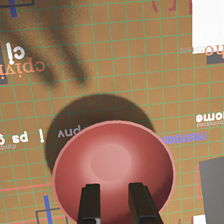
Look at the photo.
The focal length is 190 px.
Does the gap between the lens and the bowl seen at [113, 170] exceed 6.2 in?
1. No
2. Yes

2

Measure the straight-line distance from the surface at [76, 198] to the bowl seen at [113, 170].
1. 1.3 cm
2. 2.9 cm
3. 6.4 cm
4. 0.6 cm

3

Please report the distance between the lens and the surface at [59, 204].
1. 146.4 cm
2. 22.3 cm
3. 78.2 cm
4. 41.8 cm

2

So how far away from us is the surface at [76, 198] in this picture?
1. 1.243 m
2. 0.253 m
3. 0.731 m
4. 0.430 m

2

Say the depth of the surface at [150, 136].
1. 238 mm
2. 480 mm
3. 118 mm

1

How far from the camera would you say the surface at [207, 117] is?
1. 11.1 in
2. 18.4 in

1

